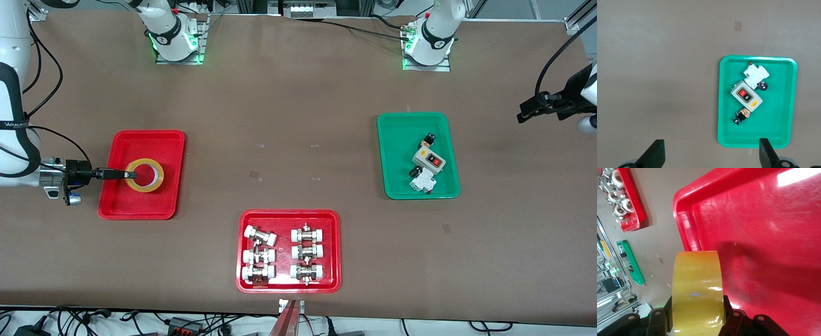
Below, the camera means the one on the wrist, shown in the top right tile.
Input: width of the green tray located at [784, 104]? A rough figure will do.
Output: ~0.26m
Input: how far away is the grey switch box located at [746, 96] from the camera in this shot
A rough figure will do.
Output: ~0.53m
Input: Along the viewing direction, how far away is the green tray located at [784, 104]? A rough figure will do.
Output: ~0.58m
